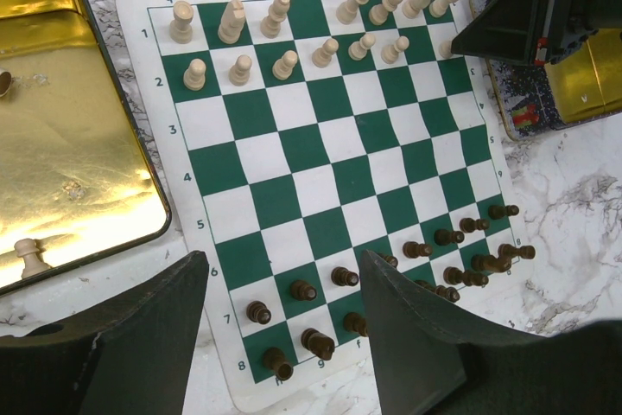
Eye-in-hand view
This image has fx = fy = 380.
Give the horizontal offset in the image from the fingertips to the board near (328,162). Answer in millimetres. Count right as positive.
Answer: 32
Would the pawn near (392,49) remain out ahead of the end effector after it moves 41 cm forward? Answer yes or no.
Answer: no
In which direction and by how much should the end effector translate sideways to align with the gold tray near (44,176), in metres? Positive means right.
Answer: -0.161
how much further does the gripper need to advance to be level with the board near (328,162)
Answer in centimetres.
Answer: 15.7
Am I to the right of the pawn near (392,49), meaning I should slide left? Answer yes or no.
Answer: no
